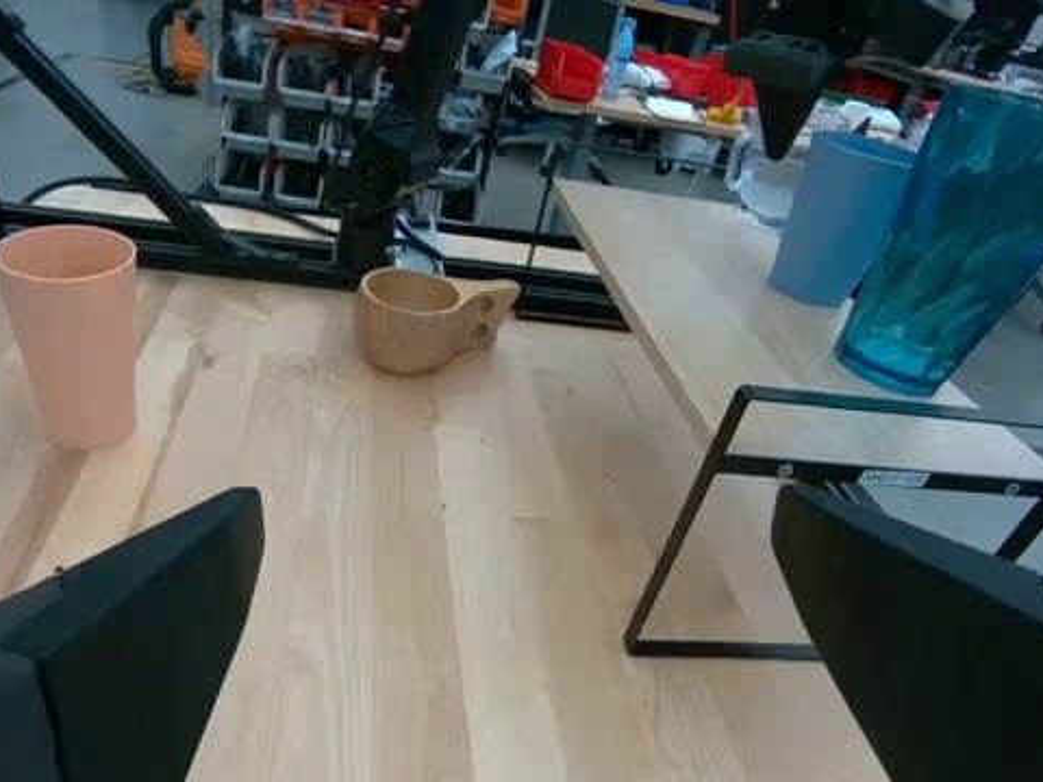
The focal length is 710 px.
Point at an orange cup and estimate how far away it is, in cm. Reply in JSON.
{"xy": [85, 326], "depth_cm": 40.7}
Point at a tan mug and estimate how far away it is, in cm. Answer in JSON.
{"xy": [429, 316], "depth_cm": 56.7}
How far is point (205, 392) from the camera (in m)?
0.54
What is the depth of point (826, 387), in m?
0.40
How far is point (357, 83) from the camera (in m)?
2.12
